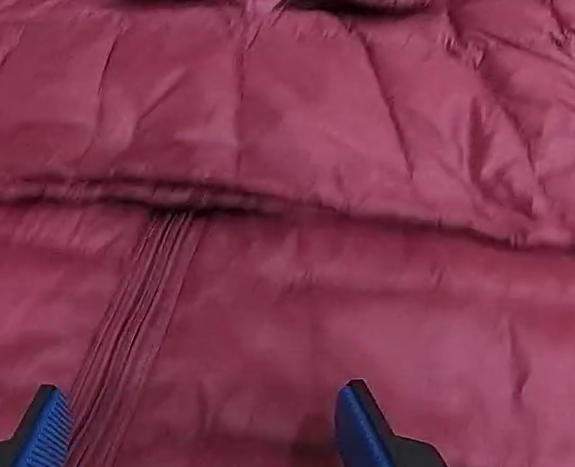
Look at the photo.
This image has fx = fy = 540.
point (512, 450) z-depth - 12.4 cm
depth at point (403, 340) - 14.8 cm
depth at point (334, 93) - 23.0 cm
farther target (point (221, 161), point (135, 449)) - point (221, 161)
point (203, 277) distance from viewpoint - 16.4 cm
